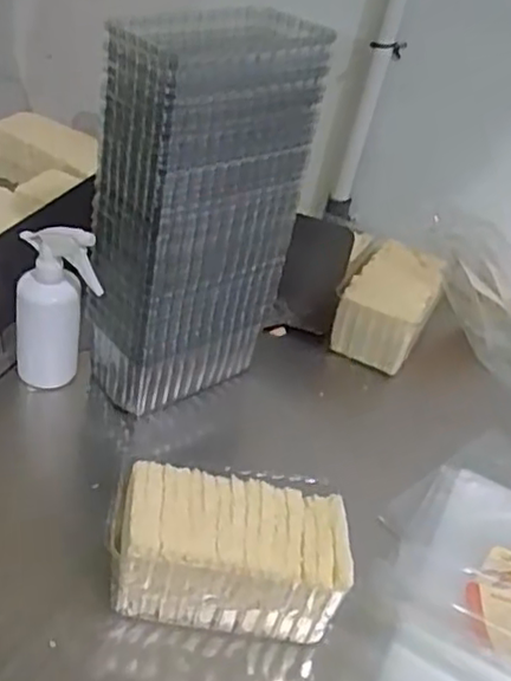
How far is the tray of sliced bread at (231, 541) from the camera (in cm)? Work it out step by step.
Opposite edges: (109, 535), (354, 574)
Physical size ≈ 22.5 cm
Apparent size = sqrt((354 - 109)^2 + (574 - 535)^2) = 248 px
Focal length ≈ 720 px
Depth = focal length * physical size / apparent size = 720 * 22.5 / 248 = 65.3 cm
